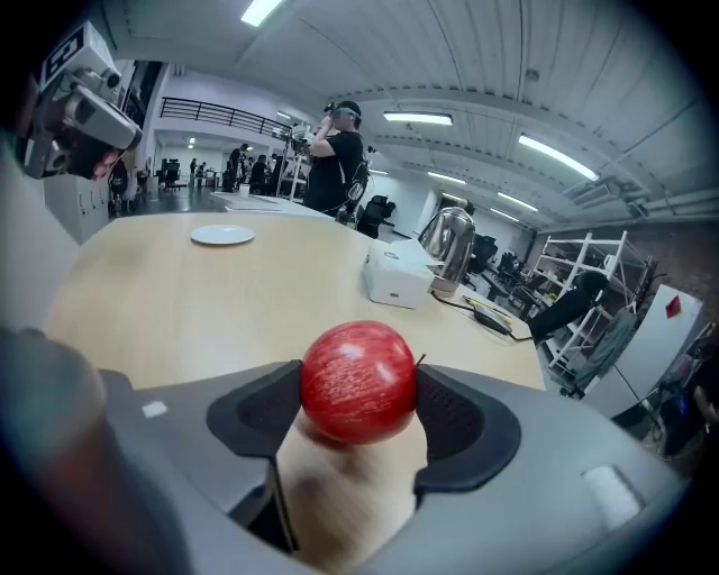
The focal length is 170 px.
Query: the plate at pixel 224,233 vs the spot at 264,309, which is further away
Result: I'd go with the plate at pixel 224,233.
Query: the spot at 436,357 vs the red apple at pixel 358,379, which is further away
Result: I'd go with the spot at 436,357.
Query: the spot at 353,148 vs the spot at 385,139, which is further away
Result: I'd go with the spot at 385,139.
